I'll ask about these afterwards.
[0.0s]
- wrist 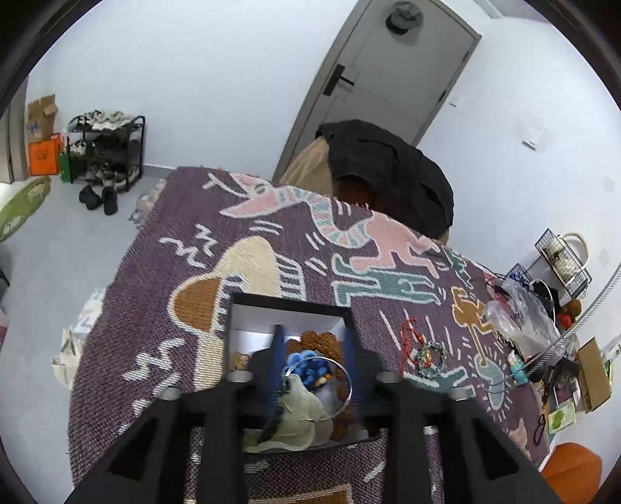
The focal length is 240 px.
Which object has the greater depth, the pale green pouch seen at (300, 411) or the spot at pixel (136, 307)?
The spot at pixel (136, 307)
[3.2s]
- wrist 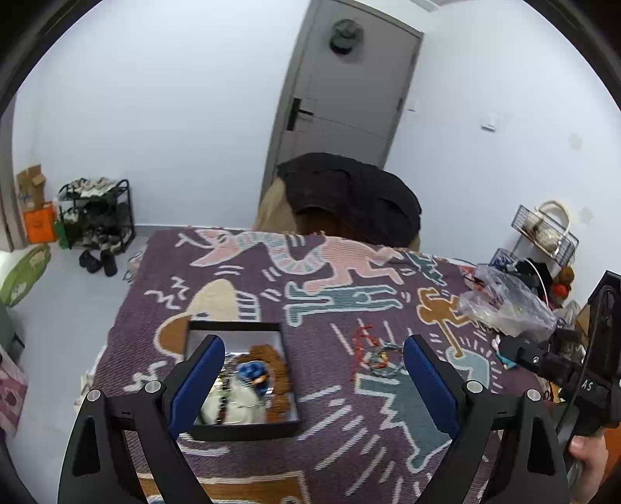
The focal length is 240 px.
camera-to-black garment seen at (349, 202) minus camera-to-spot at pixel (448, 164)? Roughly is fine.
-40 centimetres
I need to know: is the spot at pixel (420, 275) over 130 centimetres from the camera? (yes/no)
No
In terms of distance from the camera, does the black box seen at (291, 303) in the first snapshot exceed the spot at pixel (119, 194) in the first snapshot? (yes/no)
No
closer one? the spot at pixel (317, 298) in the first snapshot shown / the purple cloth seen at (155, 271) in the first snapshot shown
The purple cloth seen at (155, 271) in the first snapshot shown
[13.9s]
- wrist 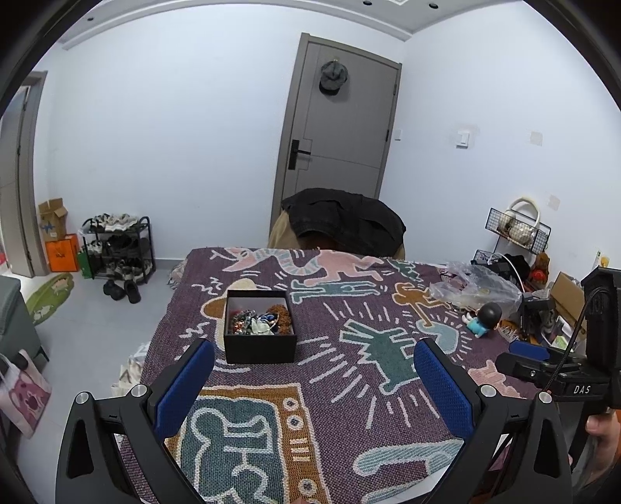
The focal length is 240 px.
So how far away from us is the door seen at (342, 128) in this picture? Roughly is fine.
162 centimetres
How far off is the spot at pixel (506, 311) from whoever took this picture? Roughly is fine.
46 centimetres
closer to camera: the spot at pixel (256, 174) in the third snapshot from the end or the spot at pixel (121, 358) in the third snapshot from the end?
The spot at pixel (121, 358) in the third snapshot from the end
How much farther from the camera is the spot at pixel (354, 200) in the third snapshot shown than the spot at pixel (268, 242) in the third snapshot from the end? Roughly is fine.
60 centimetres
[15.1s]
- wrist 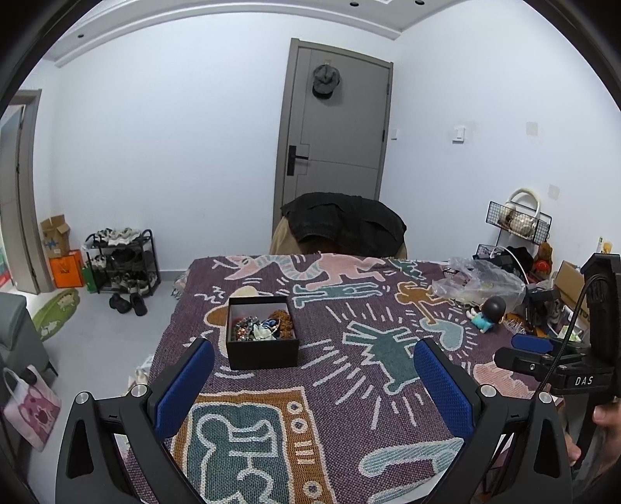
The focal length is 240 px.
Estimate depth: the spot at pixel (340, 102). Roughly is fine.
153 centimetres
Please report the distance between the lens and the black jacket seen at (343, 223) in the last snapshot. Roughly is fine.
88 centimetres
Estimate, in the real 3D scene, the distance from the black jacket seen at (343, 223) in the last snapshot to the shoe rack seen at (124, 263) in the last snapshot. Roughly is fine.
169 centimetres
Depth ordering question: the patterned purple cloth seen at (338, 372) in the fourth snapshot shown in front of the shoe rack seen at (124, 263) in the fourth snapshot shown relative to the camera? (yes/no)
Yes
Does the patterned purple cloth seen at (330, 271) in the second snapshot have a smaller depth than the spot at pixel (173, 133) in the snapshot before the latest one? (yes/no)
Yes
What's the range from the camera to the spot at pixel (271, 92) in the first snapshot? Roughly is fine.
116 centimetres
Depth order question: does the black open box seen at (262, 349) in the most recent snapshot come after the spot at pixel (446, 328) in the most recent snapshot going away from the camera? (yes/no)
No
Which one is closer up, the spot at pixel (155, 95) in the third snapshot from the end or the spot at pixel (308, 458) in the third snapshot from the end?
The spot at pixel (308, 458) in the third snapshot from the end
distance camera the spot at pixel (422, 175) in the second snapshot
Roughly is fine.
131 centimetres
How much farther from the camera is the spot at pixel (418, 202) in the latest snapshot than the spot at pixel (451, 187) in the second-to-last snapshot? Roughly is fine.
30 centimetres
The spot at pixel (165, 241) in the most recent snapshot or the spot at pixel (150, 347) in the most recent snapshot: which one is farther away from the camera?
The spot at pixel (165, 241) in the most recent snapshot
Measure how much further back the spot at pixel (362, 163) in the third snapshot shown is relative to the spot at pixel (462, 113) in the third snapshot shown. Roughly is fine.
85 centimetres
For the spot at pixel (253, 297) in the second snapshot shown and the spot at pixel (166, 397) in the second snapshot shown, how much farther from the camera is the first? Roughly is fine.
30 centimetres
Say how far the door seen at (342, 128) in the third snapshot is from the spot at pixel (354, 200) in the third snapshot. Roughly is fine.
109 centimetres
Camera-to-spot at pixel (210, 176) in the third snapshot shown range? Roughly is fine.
158 centimetres
